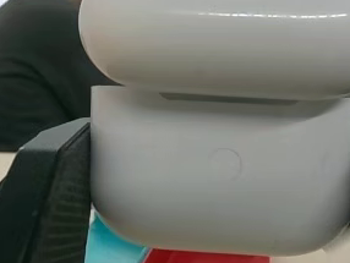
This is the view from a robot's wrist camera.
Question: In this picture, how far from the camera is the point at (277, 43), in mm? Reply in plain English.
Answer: The depth is 76 mm.

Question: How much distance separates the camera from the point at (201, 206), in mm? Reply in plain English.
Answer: It's about 87 mm away.

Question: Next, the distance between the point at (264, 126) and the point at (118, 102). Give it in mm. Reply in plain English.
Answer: Approximately 27 mm.

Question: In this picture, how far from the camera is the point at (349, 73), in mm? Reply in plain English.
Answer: The depth is 78 mm.

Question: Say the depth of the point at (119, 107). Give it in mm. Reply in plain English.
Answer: About 89 mm from the camera.

